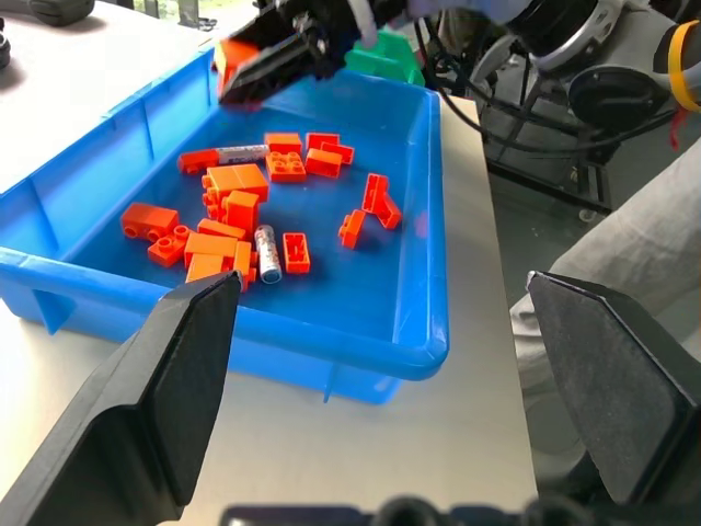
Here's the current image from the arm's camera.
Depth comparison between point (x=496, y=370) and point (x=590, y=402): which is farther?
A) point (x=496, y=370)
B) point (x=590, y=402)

A) point (x=496, y=370)

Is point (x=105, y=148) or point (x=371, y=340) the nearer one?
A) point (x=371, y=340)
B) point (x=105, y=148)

A) point (x=371, y=340)

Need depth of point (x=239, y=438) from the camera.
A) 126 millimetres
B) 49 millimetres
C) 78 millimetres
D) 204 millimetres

D) 204 millimetres

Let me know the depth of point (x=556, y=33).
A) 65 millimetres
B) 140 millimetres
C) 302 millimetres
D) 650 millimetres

C) 302 millimetres

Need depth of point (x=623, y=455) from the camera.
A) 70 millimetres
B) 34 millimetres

A) 70 millimetres

